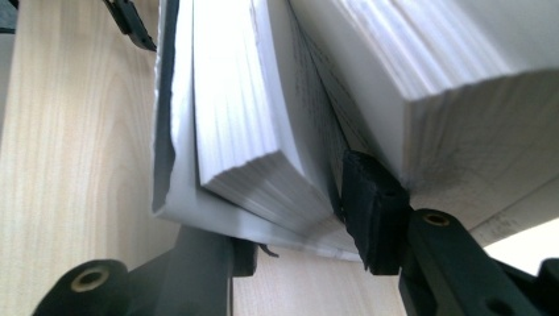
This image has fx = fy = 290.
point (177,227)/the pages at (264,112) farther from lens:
Point (177,227).
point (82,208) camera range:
0.19m.
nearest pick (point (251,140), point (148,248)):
Point (251,140).
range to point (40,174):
0.19m.
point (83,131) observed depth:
0.21m.
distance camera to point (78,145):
0.20m.
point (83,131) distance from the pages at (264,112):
0.20m.
